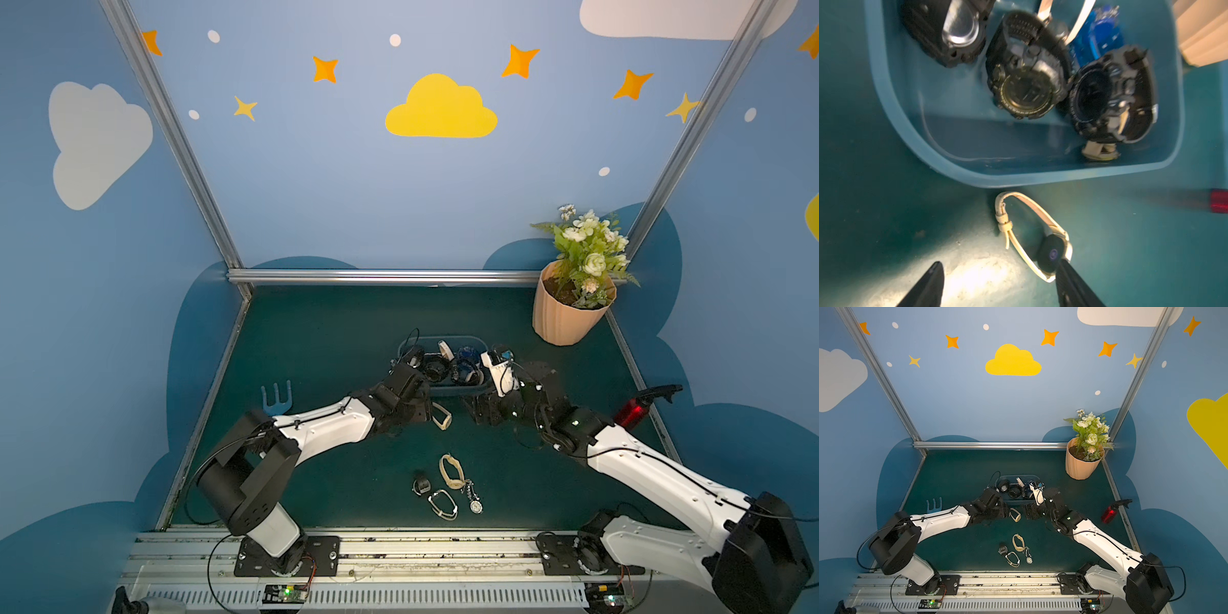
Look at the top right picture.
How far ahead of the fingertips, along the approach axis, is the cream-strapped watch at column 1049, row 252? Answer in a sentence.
The gripper's remaining advance to be level with the cream-strapped watch at column 1049, row 252 is 4.0cm.
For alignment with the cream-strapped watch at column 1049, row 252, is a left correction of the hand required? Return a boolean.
False
